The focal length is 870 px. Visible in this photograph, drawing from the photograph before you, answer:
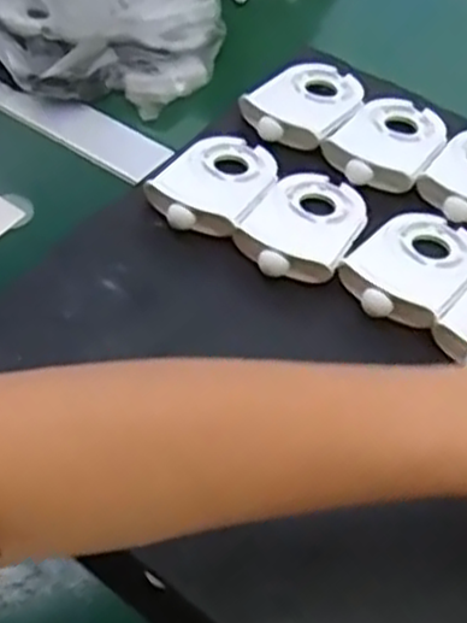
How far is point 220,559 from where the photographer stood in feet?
1.203

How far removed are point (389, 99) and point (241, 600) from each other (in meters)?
0.355

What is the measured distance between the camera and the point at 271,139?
1.793 ft

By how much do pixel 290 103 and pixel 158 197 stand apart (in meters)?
0.126

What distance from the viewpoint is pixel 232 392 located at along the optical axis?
0.957ft

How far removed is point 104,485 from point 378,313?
8.70 inches

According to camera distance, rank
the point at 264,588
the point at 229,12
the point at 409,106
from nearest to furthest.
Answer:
the point at 264,588
the point at 409,106
the point at 229,12

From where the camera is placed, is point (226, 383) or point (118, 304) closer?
point (226, 383)

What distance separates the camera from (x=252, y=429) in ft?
0.938

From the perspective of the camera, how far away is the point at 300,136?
545 mm

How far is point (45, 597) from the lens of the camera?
0.385 metres

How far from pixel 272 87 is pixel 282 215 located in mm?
121

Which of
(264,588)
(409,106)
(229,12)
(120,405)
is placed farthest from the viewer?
(229,12)

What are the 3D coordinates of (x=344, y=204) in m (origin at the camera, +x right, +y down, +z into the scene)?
(0.064, -0.062, 0.516)

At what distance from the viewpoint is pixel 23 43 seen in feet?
1.986

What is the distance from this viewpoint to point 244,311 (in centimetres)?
46.9

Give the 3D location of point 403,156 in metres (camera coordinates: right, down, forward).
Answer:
(0.103, -0.095, 0.543)

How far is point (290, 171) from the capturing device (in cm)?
53.0

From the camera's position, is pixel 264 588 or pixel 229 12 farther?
pixel 229 12

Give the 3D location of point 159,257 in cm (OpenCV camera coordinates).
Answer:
(-4.2, -3.0, 48.7)

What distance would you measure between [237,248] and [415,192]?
0.385 ft

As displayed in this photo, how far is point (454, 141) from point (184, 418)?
34.6 centimetres
